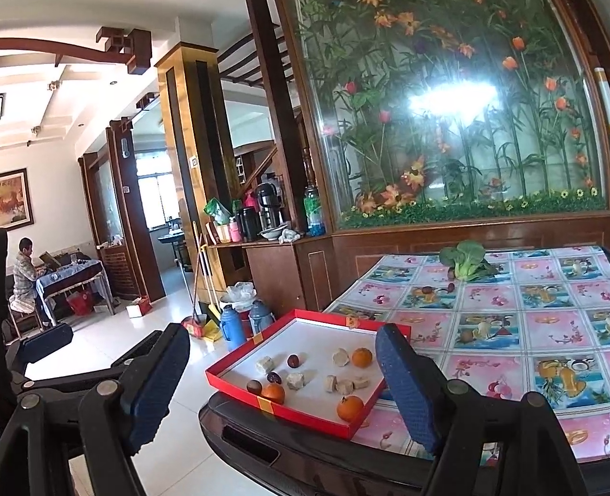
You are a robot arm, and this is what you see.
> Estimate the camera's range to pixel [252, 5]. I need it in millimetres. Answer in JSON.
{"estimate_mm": 1649}
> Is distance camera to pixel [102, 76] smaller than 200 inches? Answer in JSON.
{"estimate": true}
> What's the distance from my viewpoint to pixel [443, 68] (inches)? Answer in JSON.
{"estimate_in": 51.4}
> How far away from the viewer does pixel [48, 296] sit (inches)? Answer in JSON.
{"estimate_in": 94.8}
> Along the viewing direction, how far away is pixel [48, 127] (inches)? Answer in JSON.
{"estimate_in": 119.3}
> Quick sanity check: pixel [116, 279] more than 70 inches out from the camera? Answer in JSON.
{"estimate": true}
